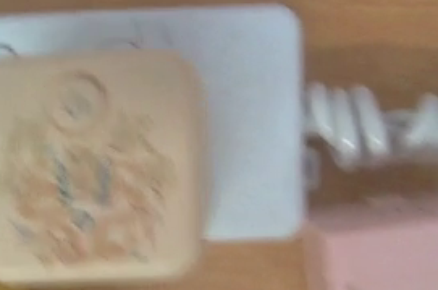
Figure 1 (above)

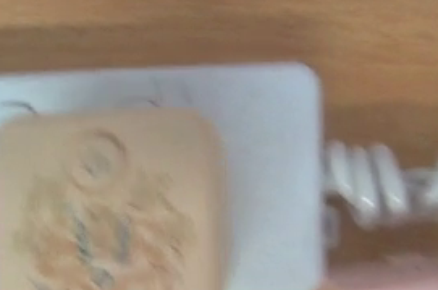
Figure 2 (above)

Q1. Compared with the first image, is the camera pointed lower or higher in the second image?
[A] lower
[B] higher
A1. [B]

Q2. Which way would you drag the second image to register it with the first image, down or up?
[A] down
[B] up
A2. [B]

